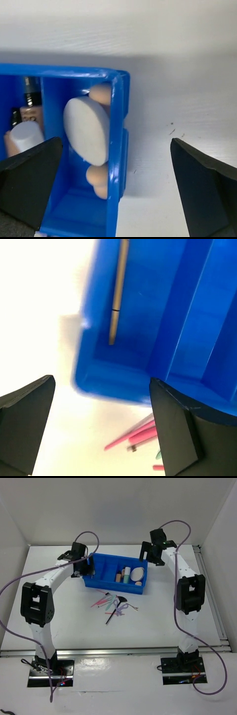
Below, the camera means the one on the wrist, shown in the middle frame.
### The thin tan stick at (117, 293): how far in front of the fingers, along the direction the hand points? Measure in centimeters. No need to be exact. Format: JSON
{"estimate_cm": 11}

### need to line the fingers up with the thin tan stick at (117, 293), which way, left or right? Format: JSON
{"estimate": "right"}

